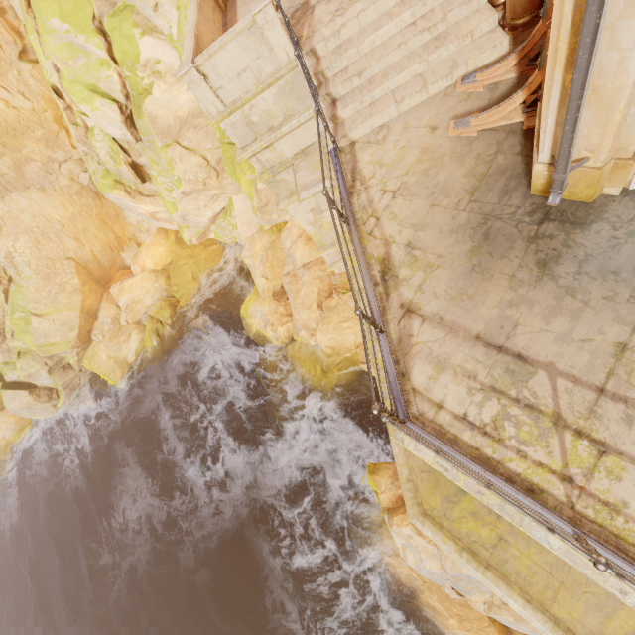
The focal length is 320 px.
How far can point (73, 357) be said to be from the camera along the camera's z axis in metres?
21.0

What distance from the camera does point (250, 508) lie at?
14492mm

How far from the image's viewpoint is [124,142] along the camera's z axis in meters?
15.5

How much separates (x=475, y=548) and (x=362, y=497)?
528 centimetres

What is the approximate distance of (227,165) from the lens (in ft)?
50.4

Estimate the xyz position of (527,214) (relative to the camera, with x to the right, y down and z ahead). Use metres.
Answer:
(2.98, -1.46, 4.52)

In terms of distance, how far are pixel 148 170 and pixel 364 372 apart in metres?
15.6

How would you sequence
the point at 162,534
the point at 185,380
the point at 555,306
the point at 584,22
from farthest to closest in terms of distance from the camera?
the point at 185,380 > the point at 162,534 > the point at 555,306 > the point at 584,22

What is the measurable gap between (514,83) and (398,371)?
531 cm

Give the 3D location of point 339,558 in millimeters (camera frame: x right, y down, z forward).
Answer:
(848, 9141, 12062)

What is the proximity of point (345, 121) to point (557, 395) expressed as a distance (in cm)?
635

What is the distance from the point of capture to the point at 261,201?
15.6 metres

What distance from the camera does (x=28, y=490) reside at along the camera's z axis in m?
23.1

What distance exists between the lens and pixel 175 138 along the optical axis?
14.1 m

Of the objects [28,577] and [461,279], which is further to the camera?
[28,577]

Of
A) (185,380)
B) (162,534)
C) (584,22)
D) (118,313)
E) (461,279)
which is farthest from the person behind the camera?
(118,313)

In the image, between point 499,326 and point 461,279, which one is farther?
point 461,279

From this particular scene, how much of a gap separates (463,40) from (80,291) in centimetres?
2253

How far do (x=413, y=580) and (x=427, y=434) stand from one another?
30.9 feet

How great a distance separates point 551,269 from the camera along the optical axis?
4121mm

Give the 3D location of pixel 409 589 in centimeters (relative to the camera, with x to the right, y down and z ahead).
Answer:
(297, 881, 1027)

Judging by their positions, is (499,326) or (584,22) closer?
(584,22)

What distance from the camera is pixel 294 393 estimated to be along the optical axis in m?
14.7
